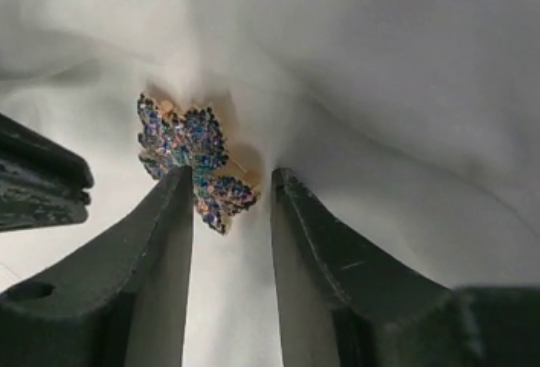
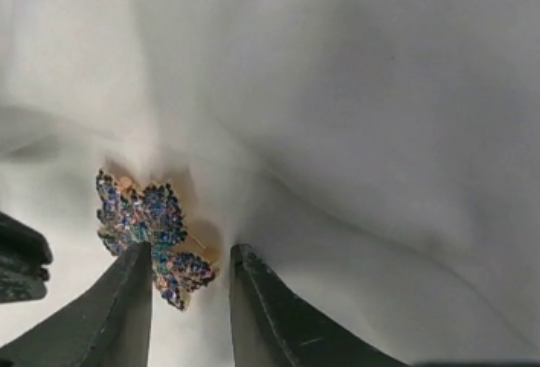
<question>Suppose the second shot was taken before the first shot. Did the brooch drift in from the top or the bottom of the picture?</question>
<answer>the bottom</answer>
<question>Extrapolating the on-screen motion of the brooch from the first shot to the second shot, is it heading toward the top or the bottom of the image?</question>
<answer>the bottom</answer>
